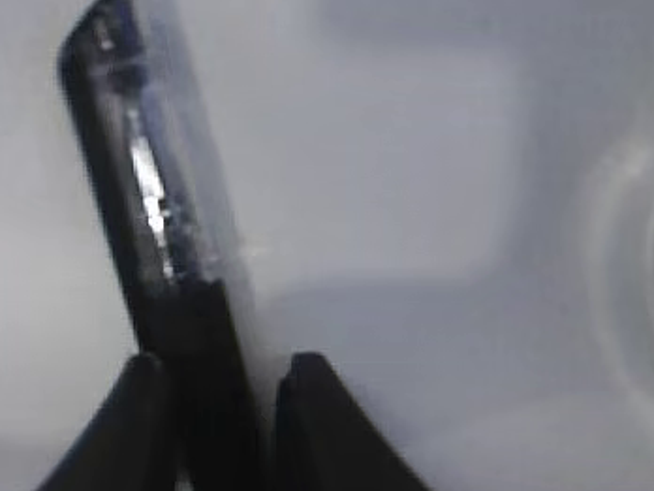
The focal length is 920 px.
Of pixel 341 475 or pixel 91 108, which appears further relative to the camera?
pixel 91 108

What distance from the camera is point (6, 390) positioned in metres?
0.12

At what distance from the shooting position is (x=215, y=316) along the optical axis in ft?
0.40

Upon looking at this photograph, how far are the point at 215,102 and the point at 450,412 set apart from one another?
2.11 inches

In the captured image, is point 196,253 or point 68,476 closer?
point 68,476

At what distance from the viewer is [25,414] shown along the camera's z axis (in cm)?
12.3

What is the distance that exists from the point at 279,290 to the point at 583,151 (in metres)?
0.05

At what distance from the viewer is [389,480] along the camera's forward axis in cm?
8.8

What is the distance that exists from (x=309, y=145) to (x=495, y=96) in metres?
0.03

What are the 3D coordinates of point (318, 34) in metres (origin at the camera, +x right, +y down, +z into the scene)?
(-0.001, -0.029, 0.124)

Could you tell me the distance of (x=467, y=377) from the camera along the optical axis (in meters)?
0.13

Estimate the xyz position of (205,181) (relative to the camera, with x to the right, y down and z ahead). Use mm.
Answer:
(-16, -9, 122)

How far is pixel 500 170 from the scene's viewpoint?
13.0 cm

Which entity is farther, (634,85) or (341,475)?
(634,85)

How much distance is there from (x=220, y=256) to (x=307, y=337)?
16 mm

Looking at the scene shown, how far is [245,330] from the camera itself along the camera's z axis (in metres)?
0.13

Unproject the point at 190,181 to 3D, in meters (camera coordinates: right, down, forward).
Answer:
(-0.018, -0.008, 0.121)

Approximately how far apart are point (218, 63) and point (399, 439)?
57mm

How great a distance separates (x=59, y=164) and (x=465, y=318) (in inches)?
2.34

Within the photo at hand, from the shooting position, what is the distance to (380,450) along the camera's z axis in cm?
9.4

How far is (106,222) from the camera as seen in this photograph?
119 mm
